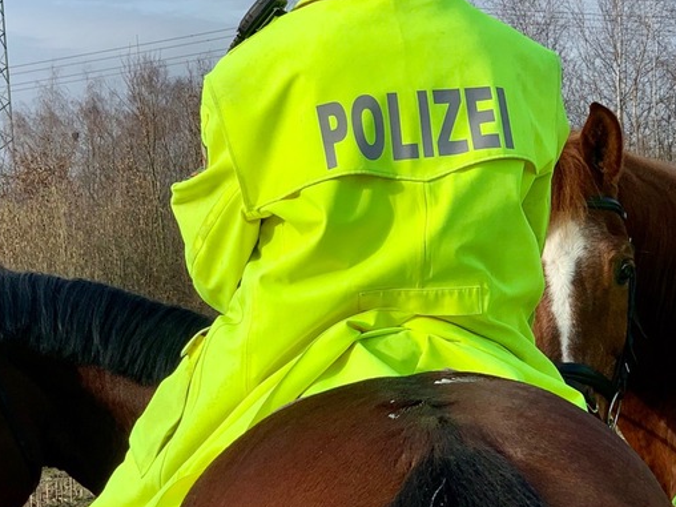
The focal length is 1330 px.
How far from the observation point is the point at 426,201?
221cm

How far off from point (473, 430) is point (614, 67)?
23.1 metres

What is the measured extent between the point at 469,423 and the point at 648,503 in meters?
0.27

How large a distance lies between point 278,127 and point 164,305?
1577 millimetres

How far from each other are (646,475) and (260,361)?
0.68 metres

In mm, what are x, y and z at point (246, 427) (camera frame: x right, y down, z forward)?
(-153, 290, 2230)

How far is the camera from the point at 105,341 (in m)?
3.64

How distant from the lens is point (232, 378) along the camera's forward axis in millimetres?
2263

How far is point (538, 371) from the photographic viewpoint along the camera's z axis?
2.29 metres

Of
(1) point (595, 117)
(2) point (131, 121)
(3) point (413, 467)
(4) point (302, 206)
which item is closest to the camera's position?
(3) point (413, 467)

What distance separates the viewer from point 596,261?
11.2ft

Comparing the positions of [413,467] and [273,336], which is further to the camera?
[273,336]

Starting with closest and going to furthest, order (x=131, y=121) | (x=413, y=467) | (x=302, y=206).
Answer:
(x=413, y=467) → (x=302, y=206) → (x=131, y=121)

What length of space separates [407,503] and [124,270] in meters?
17.1

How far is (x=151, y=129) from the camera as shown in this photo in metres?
20.6

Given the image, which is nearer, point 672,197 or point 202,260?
point 202,260

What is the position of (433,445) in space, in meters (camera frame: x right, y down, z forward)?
(0.12, 0.24, 1.68)

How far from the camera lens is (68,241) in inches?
738

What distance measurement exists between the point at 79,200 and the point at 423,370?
18.2 m

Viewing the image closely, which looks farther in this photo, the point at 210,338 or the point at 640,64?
the point at 640,64

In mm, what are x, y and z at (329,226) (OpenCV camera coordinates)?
(-15, -44, 2190)

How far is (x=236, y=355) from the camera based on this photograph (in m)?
2.27

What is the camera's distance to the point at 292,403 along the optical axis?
201 cm
